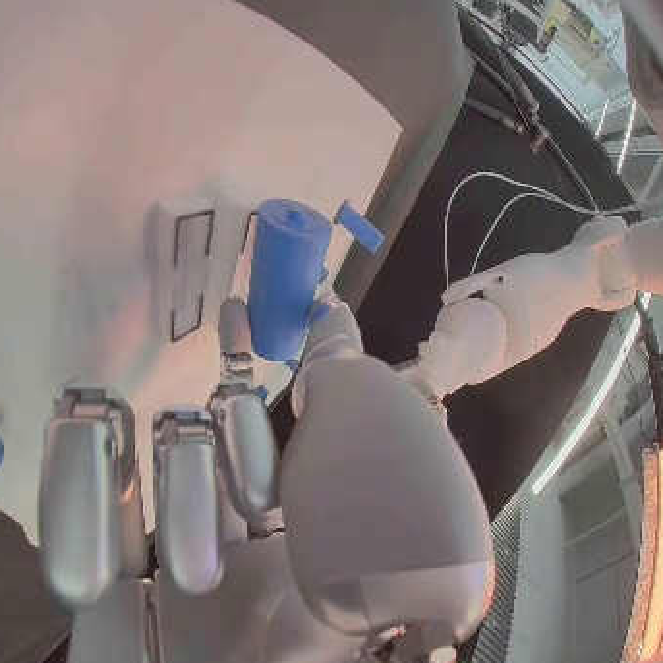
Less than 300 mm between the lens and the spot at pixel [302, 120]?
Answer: Yes.
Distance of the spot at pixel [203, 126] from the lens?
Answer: 84 mm.
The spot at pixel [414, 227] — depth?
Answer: 677 mm.
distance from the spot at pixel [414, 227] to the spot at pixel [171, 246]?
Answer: 683 mm.
